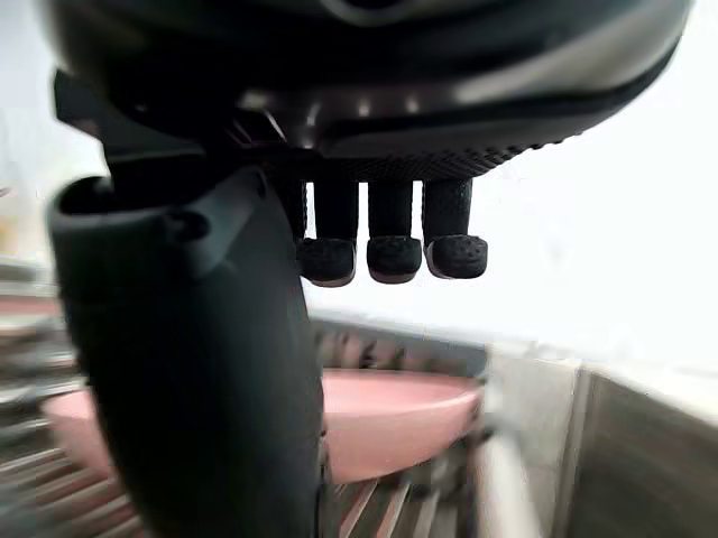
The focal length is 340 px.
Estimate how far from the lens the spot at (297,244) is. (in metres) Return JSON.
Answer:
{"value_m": 0.116}
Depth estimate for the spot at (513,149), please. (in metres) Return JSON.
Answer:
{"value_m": 0.065}
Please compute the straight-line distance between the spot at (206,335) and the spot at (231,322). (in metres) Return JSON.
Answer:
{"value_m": 0.004}
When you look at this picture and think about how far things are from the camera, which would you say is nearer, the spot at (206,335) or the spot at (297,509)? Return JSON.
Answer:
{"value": "spot at (206,335)"}
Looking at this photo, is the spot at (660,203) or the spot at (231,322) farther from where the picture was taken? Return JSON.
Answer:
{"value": "spot at (660,203)"}
